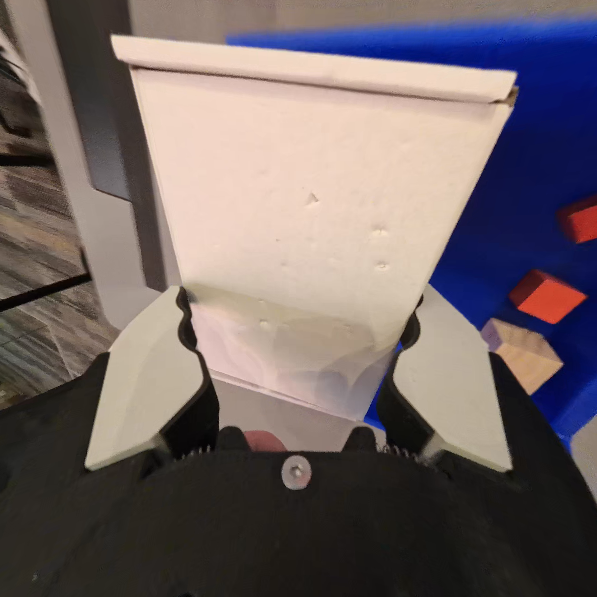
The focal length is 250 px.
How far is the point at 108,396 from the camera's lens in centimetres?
6.7

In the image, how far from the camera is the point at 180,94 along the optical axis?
7.4 cm

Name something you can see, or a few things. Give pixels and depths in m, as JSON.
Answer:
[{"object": "closed white mailer box", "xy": [301, 206], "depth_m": 0.084}, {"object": "blue bin", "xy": [517, 135], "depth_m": 0.163}, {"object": "grey worktop", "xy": [190, 12], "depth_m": 0.208}]

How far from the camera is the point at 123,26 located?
0.772 feet

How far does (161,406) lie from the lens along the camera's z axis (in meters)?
0.065

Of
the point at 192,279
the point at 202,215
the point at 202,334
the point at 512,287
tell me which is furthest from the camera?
the point at 512,287

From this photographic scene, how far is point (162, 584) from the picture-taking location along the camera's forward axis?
0.121 ft

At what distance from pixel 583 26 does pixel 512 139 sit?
0.104 m

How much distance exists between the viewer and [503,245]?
19.2 cm

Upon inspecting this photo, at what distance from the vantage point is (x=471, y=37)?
0.087 metres

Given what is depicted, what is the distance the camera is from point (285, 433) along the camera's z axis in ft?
1.444

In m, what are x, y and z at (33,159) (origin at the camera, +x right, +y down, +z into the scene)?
(-1.403, -0.739, 1.327)

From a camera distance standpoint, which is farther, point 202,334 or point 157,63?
point 202,334

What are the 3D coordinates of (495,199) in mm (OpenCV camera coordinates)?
(143, -72, 182)

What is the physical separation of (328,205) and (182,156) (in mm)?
52

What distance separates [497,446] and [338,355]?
0.069 metres

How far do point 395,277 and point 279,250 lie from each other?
0.143 feet

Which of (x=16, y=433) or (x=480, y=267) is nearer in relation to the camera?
(x=480, y=267)
